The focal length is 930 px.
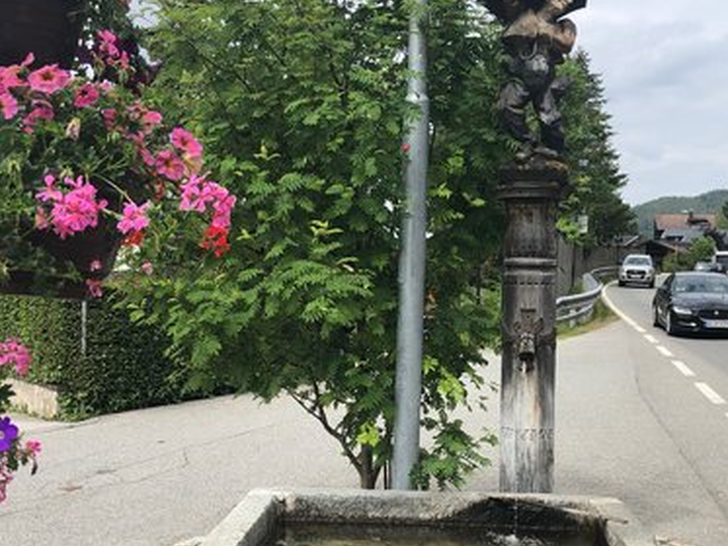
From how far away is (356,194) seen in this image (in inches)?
207

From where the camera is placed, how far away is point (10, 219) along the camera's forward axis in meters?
2.05

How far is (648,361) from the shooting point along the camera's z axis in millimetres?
16809

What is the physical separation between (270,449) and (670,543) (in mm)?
4742

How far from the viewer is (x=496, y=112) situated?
18.1 ft

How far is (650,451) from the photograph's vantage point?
28.1ft

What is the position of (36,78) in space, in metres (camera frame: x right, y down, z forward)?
(-0.70, -0.41, 2.07)

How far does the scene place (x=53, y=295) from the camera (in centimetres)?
221

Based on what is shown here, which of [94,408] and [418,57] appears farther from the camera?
[94,408]

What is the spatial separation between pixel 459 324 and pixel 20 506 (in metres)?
3.74

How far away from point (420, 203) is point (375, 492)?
1613mm

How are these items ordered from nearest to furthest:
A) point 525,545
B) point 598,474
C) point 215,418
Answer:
1. point 525,545
2. point 598,474
3. point 215,418

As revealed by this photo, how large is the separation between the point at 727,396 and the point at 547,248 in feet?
26.0

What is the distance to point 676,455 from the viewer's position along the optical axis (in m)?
8.40

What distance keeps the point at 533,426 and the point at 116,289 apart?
2.50 metres

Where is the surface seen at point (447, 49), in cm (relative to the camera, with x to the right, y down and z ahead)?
(51, -133, 563)

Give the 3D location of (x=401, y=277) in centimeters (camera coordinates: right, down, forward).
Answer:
(21, 3, 529)

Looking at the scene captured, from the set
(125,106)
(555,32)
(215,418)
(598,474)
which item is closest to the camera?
(125,106)

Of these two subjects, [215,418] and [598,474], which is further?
[215,418]

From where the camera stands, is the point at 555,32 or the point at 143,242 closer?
the point at 143,242

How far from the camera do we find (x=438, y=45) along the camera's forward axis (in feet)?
18.2

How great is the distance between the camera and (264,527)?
4602 millimetres

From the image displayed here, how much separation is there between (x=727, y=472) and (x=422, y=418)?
3317 mm
